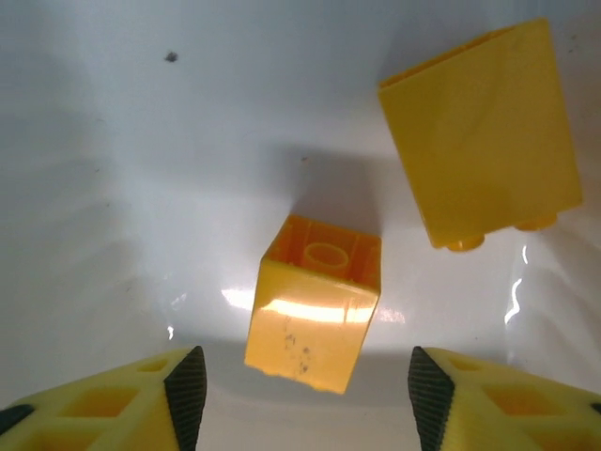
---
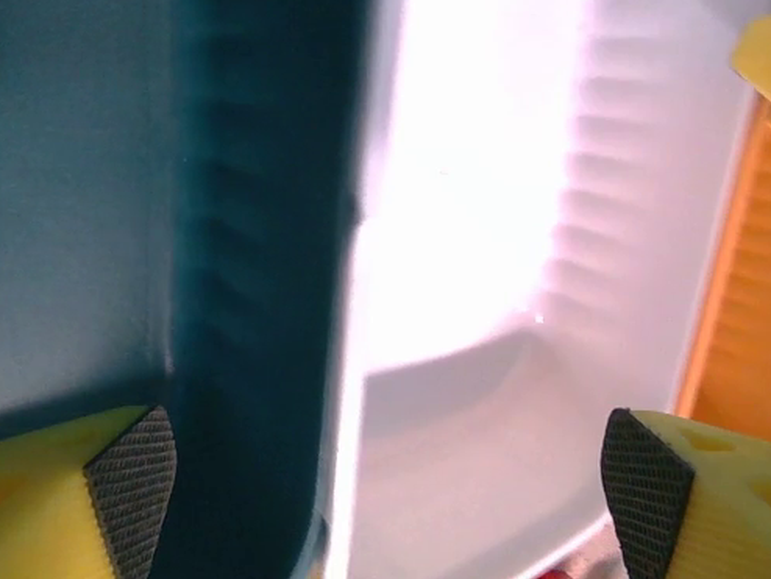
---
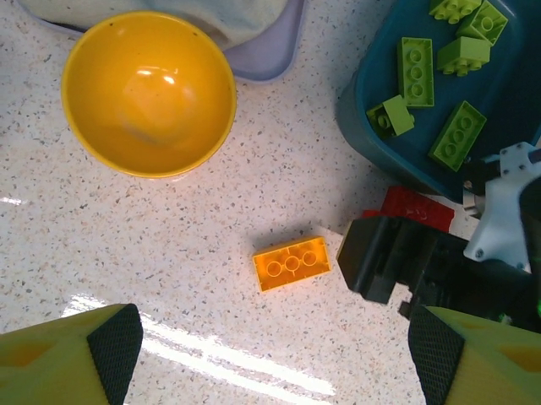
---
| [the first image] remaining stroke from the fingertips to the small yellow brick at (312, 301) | 0.006 meters. |
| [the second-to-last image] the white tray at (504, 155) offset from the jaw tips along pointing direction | 0.152 meters. |
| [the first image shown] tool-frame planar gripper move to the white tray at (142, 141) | 0.054 meters left, then 0.045 meters up. |
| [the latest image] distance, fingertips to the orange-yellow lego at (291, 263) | 0.188 meters. |
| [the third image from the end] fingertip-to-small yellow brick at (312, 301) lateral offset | 0.001 meters right. |
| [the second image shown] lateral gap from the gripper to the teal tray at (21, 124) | 0.084 meters left. |
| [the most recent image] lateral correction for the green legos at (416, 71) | Right. |
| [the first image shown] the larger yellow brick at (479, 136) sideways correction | 0.035 meters right. |
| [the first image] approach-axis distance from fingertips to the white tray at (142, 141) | 0.052 meters. |
